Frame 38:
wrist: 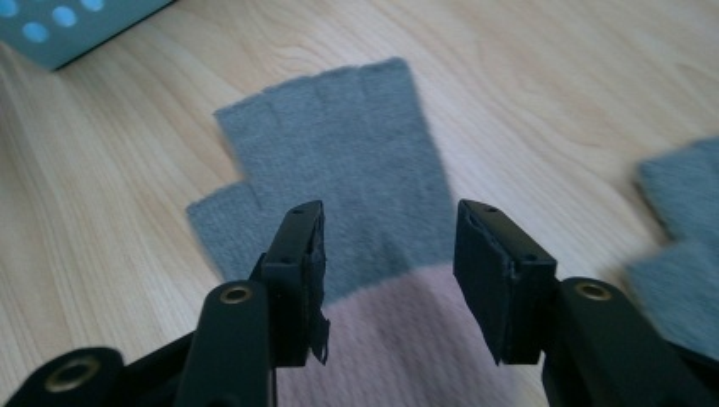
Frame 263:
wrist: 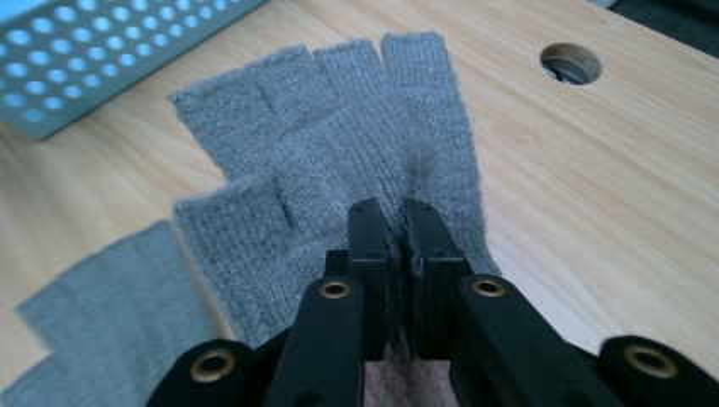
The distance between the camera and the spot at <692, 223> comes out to 24.0 centimetres.
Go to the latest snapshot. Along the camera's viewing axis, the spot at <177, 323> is 21.4 centimetres out.
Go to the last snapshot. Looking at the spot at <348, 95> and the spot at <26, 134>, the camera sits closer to the spot at <348, 95>.
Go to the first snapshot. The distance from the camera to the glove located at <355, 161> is 16.6 centimetres.
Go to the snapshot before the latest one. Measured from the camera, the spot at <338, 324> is 14.3 centimetres away.
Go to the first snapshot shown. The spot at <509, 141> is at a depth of 16.5 centimetres.
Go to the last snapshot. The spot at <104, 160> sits 26.8 centimetres from the camera.
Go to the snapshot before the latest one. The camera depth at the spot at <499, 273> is 7.6 centimetres.
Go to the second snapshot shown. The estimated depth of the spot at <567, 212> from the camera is 24.4 centimetres.
